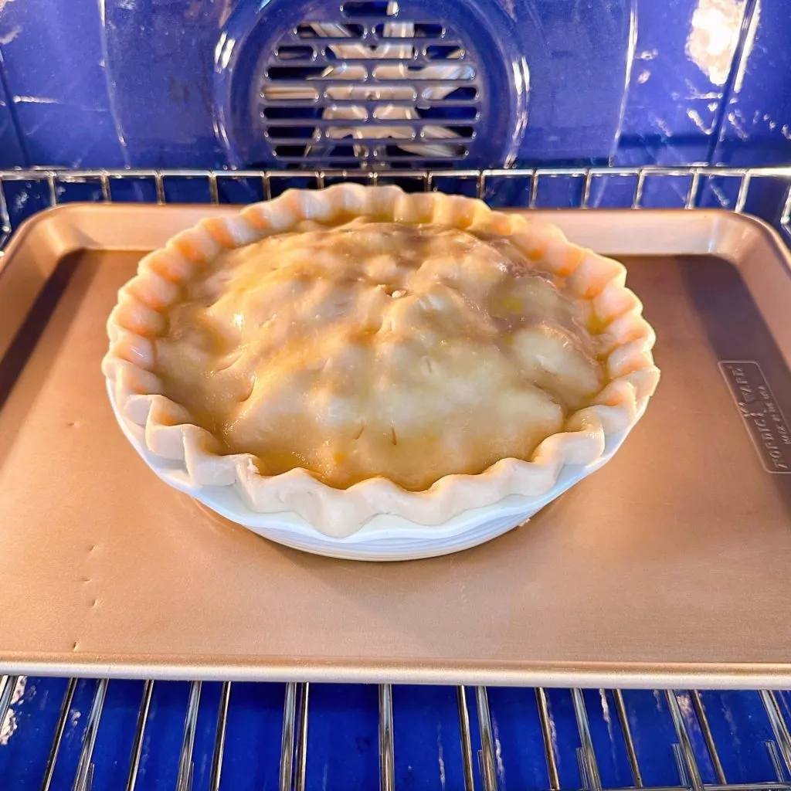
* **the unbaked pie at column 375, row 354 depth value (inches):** 21.8
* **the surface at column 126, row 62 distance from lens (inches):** 26.9
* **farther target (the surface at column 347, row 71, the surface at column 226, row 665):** surface at column 347, row 71
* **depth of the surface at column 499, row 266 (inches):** 24.2
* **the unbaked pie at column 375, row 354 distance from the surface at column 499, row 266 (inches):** 4.0
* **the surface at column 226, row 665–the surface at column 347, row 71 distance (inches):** 14.6
